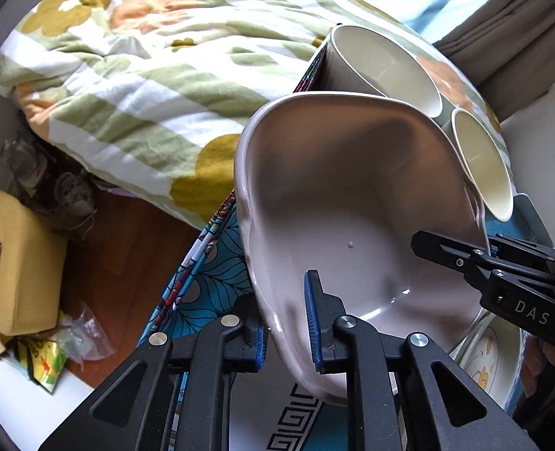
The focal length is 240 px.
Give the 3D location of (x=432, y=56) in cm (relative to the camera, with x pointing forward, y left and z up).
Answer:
(59.0, -59.7, 65.7)

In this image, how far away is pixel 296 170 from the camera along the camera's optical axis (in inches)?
5.20

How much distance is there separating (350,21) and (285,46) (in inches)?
14.36

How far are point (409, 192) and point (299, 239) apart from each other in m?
0.087

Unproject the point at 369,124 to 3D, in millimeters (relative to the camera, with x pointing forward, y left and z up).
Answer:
(124, -55, 60)

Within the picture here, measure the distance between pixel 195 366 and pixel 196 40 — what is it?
23.03 inches

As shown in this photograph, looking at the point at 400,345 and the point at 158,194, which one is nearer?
the point at 400,345

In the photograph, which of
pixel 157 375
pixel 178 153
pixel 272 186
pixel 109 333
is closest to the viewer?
pixel 157 375

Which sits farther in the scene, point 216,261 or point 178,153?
point 178,153

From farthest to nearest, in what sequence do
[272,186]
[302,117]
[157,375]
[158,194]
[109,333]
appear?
1. [109,333]
2. [158,194]
3. [272,186]
4. [302,117]
5. [157,375]

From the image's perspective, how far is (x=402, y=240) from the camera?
0.155 metres

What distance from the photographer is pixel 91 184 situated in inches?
27.52

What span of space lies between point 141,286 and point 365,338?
861 mm

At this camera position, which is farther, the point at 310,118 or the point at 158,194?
the point at 158,194

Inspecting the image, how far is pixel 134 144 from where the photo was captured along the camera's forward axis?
33.7cm

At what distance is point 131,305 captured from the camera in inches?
27.72

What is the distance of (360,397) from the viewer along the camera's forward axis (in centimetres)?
4.6

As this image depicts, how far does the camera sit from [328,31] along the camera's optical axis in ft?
1.516

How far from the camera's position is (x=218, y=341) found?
0.224 ft

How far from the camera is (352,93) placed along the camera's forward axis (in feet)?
0.347

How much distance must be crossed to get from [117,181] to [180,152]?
17.7cm

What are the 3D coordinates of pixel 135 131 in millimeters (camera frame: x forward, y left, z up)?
(331, 248, 159)

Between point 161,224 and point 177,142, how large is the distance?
0.541m
